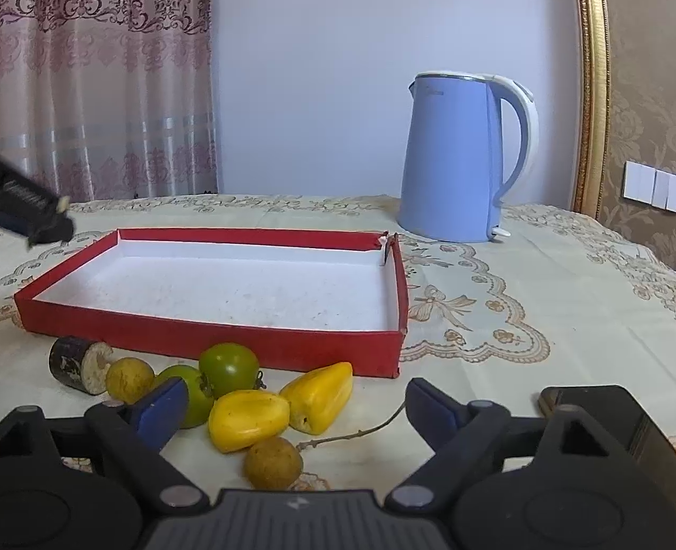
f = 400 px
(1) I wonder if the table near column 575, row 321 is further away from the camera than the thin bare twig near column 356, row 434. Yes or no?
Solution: Yes.
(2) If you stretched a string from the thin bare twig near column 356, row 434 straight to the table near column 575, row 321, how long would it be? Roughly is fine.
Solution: 25 cm.
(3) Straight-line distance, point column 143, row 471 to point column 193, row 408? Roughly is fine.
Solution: 14 cm.
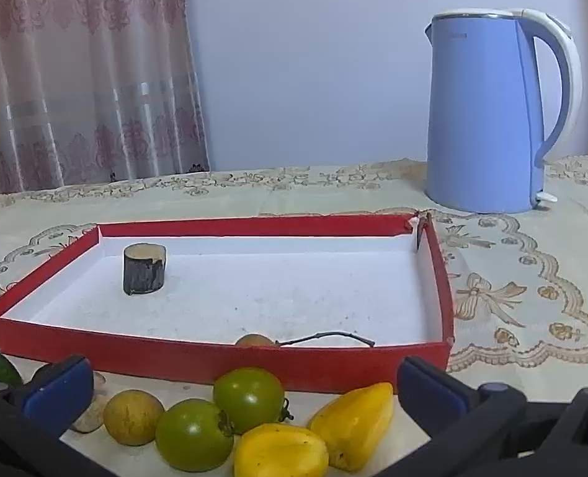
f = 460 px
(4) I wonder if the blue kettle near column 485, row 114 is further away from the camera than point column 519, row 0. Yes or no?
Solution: No.
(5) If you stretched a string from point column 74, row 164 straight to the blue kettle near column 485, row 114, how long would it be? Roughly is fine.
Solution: 102 cm.
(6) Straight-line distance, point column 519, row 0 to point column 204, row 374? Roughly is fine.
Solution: 106 cm.
